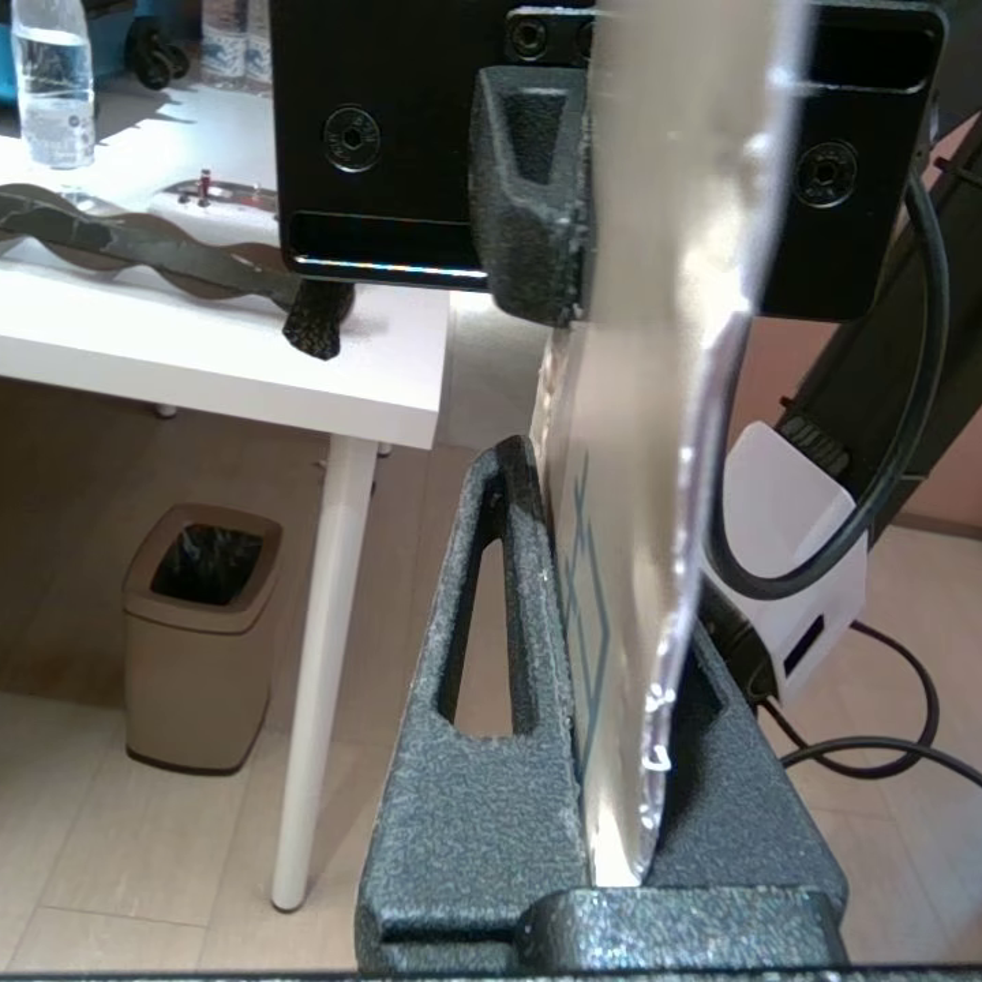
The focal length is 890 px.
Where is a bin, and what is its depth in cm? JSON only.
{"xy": [195, 595], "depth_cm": 110.5}
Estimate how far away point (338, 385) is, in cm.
62.1
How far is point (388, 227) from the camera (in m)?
0.17
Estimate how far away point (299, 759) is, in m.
0.88
